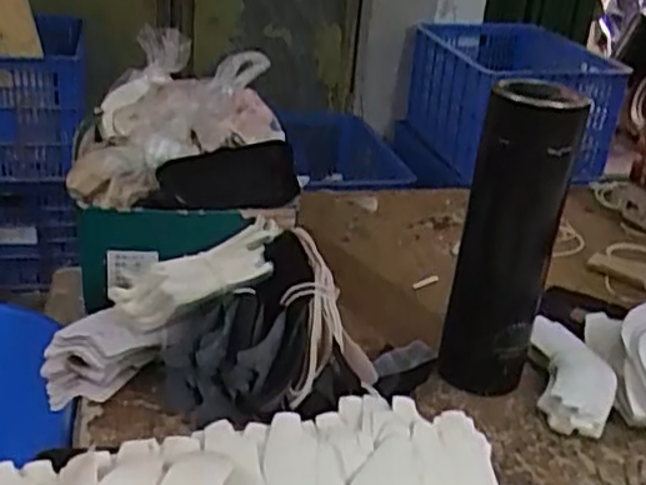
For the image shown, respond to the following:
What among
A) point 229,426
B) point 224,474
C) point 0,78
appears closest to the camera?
point 224,474

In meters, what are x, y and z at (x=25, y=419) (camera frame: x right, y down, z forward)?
(-0.294, 0.175, 0.756)

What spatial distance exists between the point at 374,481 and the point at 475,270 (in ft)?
0.73

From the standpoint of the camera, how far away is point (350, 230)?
88.0 cm

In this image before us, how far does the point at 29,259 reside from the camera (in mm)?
1871

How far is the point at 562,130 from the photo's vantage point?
1.728ft

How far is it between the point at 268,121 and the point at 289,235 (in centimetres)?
22.0

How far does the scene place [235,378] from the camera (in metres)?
0.51

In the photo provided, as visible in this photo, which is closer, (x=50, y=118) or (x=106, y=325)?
(x=106, y=325)

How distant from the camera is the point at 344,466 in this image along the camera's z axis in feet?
1.40

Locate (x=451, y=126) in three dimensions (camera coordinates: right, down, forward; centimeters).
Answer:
(47.5, -42.8, 291.7)

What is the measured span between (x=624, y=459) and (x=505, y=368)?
0.10 metres

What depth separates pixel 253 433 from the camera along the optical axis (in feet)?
1.43

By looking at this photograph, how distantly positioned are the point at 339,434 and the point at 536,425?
0.19 meters

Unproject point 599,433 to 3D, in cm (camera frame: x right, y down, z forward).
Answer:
(19.3, 13.4, 55.9)

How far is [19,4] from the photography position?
1.45 m

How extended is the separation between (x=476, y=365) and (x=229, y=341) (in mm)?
195

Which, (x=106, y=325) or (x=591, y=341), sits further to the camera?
(x=591, y=341)

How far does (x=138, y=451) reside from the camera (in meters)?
0.41

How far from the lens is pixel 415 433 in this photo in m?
0.46

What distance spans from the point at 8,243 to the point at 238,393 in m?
1.51

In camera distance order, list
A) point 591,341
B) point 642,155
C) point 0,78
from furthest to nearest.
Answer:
point 0,78 > point 642,155 > point 591,341
